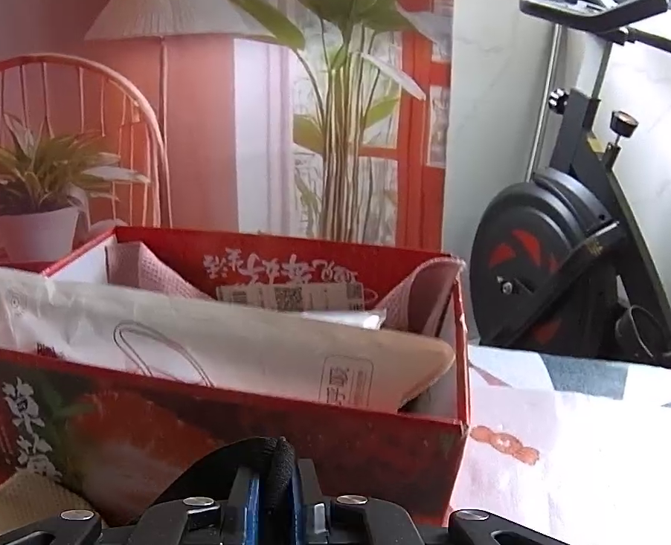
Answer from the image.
The z-distance from the camera to the spot at pixel x=114, y=66 is 754 mm.
How much farther the spot at pixel x=505, y=83 is than the spot at pixel x=634, y=346 from the camera: 661 mm.
The Euclidean distance from the spot at pixel x=108, y=410 to the spot at pixel x=639, y=165 measures 1280 mm.
Between the spot at pixel x=33, y=297 and the spot at pixel x=639, y=165, the object deeper in the scene is the spot at pixel x=639, y=165.
The distance from the camera to the spot at pixel x=108, y=410 is 267 mm.
The estimated depth of the spot at pixel x=622, y=386 from the camera is 509 mm.
